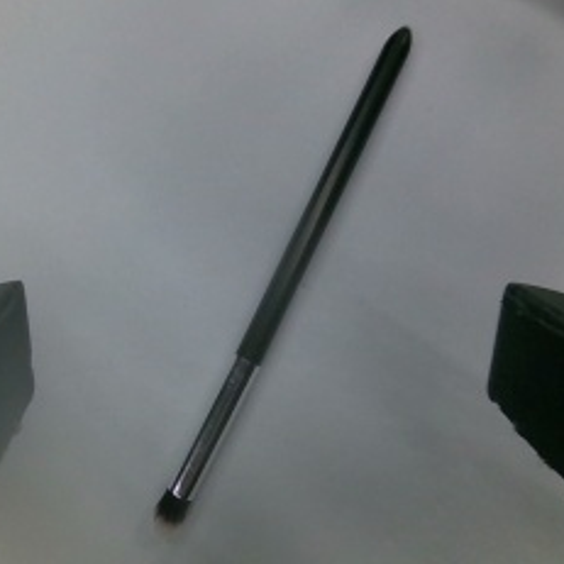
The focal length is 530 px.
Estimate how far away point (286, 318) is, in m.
0.15
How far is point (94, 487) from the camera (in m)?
0.15
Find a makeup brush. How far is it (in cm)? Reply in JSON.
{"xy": [172, 511], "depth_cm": 14.7}
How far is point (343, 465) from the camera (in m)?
0.14
